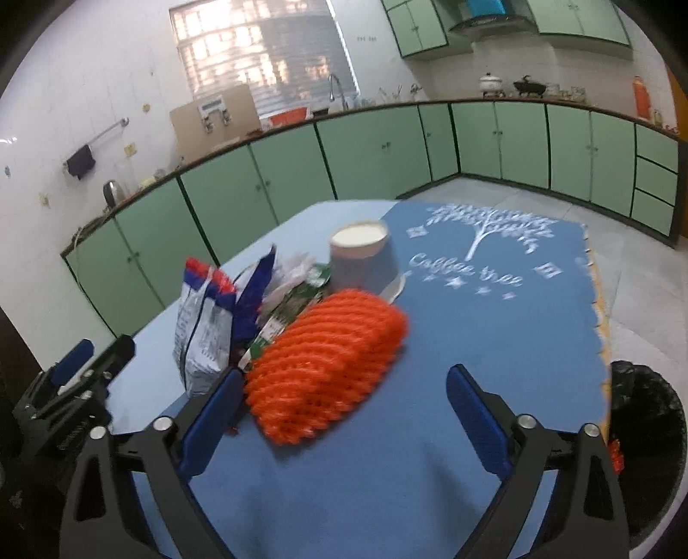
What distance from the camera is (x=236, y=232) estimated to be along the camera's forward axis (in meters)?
1.458

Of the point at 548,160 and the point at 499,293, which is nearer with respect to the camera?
the point at 499,293

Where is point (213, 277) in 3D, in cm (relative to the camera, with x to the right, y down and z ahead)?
(-9.4, -1.1, 17.2)

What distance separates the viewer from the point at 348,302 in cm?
18.9

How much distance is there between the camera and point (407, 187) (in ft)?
6.466

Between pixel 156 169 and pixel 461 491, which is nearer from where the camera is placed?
pixel 461 491

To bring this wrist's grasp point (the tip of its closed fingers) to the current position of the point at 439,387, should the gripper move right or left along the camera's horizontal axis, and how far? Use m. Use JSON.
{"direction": "right", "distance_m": 0.066}

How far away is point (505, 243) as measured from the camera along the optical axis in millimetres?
282

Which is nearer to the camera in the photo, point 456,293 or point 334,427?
point 334,427

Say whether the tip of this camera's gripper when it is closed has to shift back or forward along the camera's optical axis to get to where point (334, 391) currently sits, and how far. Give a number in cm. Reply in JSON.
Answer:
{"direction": "forward", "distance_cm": 2.6}

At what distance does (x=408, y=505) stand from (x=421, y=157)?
227.5 cm

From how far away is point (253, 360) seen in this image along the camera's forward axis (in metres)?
0.196

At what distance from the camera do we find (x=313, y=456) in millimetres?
149

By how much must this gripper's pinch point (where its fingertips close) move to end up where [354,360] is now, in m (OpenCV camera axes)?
(0.005, 0.005, 0.028)

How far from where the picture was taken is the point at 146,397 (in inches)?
8.69

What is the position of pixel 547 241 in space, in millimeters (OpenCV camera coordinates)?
(260, -66, 260)

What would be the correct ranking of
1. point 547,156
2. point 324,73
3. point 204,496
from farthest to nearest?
point 324,73 → point 547,156 → point 204,496

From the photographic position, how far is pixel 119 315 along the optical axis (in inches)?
47.56

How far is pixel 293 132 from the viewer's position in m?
1.365

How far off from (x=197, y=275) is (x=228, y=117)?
1.690m

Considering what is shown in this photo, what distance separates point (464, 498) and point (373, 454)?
0.211 feet

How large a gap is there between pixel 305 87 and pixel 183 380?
2374 millimetres

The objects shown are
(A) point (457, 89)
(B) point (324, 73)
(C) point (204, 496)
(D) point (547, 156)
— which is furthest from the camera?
(A) point (457, 89)

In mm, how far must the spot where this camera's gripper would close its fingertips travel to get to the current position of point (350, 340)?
32

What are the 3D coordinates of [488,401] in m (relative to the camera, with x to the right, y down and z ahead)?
(0.050, 0.038, 0.076)

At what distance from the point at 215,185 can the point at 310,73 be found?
54.98 inches

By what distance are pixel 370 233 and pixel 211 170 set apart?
1415 mm
